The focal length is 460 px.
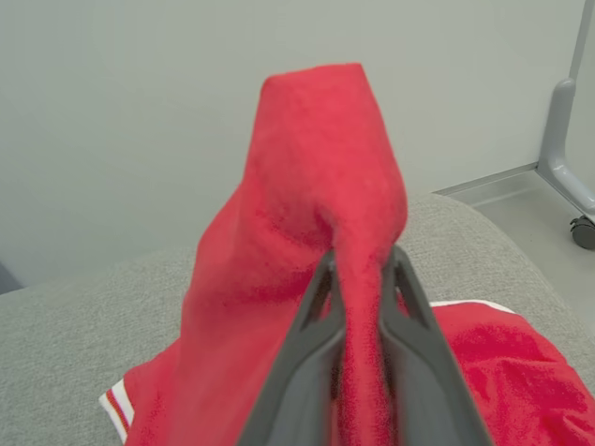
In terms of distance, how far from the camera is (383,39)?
650mm

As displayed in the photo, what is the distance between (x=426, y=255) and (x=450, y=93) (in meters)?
0.473

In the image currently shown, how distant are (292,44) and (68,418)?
1.657 feet

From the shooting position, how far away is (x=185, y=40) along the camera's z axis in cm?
58.6

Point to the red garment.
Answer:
[308,157]

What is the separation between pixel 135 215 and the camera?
72.3 centimetres

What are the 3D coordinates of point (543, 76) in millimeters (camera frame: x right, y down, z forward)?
(427, -255, 762)

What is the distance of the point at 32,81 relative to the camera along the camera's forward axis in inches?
22.50

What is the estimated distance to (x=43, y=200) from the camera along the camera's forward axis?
67.0 centimetres

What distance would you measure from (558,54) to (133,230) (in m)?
0.756

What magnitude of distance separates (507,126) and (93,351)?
0.756m

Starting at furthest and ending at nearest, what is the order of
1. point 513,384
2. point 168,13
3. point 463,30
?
1. point 463,30
2. point 168,13
3. point 513,384

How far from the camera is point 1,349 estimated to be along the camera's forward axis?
0.342 metres

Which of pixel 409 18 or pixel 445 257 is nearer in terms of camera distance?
pixel 445 257

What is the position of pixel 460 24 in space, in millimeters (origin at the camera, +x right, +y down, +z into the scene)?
(243, -295, 667)

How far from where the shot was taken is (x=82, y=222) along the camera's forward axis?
70.9 cm

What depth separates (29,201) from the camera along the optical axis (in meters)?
0.667

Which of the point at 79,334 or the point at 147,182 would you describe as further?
the point at 147,182
